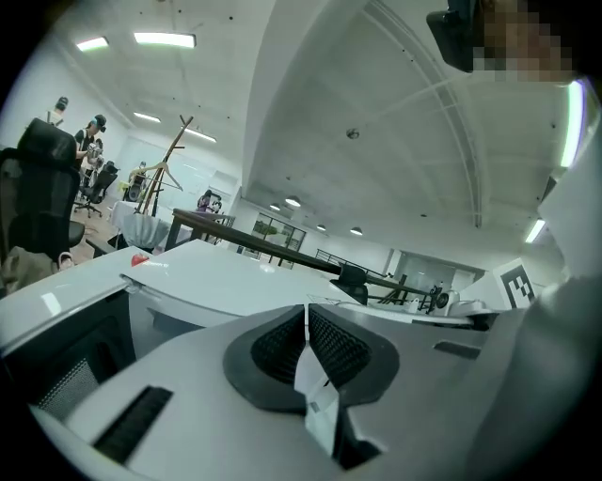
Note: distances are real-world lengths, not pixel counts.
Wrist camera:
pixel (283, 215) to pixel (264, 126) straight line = 4.78 meters
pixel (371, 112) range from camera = 1.50 meters
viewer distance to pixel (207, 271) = 0.19 meters
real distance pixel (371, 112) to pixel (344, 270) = 2.17 meters
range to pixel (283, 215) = 6.21 meters
